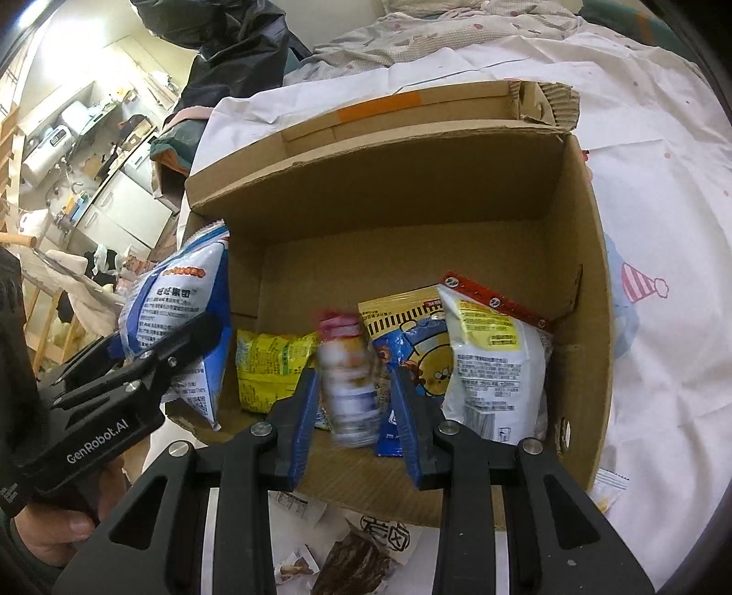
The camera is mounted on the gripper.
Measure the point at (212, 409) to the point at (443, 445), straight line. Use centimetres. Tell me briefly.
About 11.4 cm.
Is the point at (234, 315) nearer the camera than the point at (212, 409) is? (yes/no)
no
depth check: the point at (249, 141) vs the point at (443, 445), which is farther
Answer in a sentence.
The point at (249, 141) is the farther one.
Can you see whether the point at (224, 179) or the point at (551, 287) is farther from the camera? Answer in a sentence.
I think the point at (224, 179).
